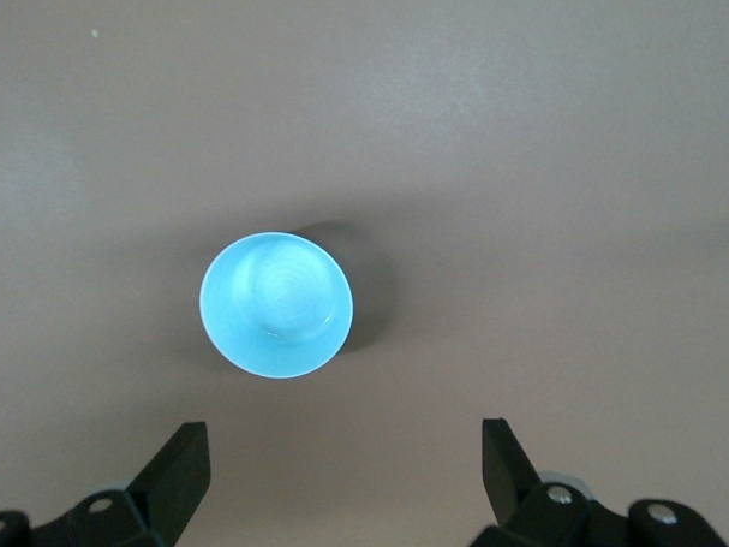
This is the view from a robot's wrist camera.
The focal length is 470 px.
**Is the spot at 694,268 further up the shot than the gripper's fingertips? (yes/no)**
Yes.

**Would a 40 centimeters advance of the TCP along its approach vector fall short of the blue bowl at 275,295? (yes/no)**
No.

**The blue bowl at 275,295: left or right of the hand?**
left

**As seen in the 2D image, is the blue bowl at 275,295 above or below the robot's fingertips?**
Above.

